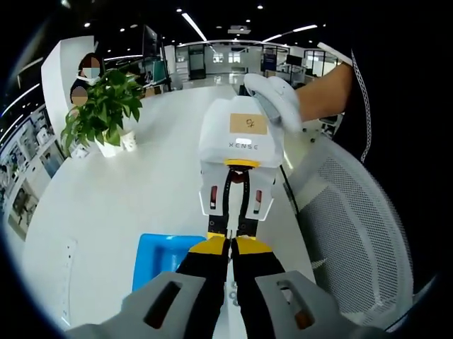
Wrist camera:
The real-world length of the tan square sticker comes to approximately 25 millimeters.
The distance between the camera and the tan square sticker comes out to 98 millimeters.
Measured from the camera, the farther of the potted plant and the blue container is the potted plant.
